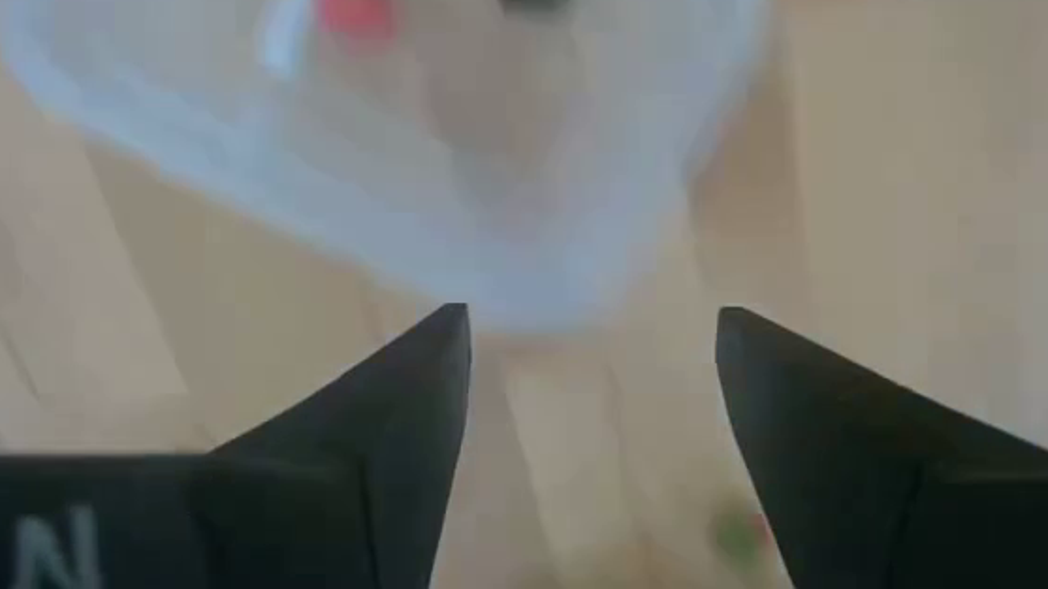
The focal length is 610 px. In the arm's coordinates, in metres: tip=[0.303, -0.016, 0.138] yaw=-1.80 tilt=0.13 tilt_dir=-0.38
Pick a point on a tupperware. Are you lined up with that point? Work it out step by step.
Tupperware: pixel (386, 100)
Where the gripper would land: (556, 212)
Error right in the picture ≈ -0.068 m
Error up in the picture ≈ 0.045 m
Picture right, in the arm's axes = (cos(yaw), sin(yaw)) = (cos(-1.80), sin(-1.80)) = (-0.227, -0.974)
Picture up, in the arm's axes = (-sin(yaw), cos(yaw)) = (0.974, -0.227)
Move = error right · picture right + error up · picture up = -0.068 · (-0.227, -0.974) + 0.045 · (0.974, -0.227) = (0.059, 0.056) m
New position = tip + move = (0.303, -0.016) + (0.059, 0.056) = (0.362, 0.040) m
Length of the move = √(0.059² + 0.056²) = 0.081 m
Lined up (within 0.02 m)? 0.081 ≥ 0.02, so no
